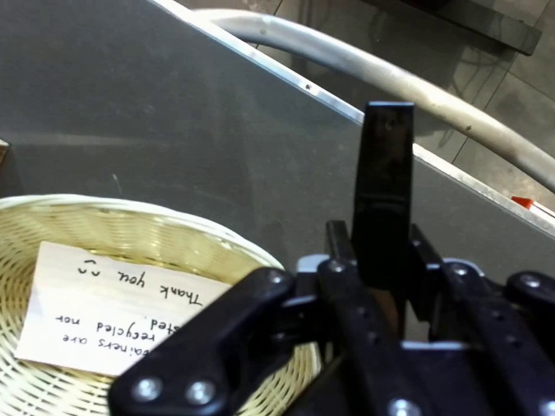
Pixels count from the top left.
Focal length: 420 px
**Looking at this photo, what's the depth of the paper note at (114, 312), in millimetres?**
Roughly 277 millimetres

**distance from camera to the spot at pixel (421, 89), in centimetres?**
Roughly 35.3 centimetres

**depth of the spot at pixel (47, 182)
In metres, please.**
Roughly 0.278 metres

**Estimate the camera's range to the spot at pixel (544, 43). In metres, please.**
Roughly 1.149 metres

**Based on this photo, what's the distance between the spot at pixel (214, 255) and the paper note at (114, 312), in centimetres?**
Roughly 8.1 centimetres

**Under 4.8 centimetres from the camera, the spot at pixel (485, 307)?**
No

